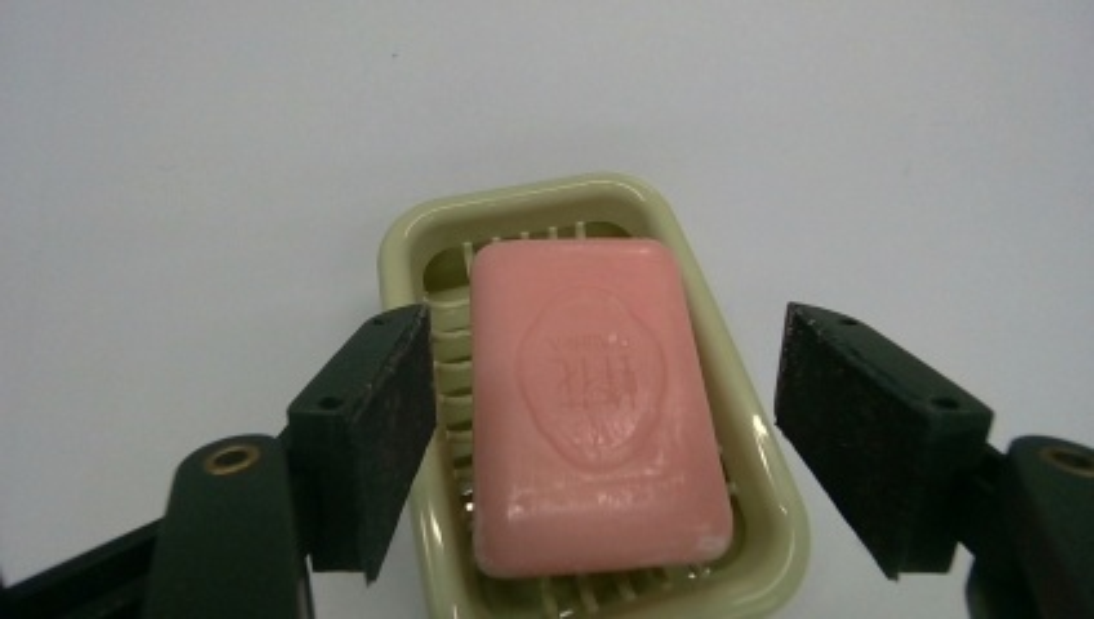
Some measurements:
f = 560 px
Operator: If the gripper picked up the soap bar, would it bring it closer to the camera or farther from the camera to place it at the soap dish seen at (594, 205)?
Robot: Farther.
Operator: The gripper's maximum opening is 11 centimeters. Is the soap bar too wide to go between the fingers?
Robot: No.
